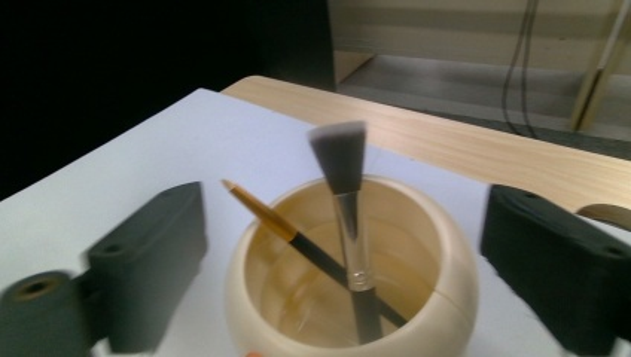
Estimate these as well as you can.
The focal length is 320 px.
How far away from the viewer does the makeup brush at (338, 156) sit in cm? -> About 13.8 centimeters from the camera.
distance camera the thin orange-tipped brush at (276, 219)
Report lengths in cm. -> I'd say 14.4 centimeters.
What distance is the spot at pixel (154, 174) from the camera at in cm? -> The spot at pixel (154, 174) sits about 37.0 centimeters away.
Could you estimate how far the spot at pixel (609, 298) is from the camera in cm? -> Maybe 6.2 centimeters.
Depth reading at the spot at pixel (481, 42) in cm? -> 122.2 centimeters or so.
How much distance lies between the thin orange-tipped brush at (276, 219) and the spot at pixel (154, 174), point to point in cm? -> approx 28.2 centimeters
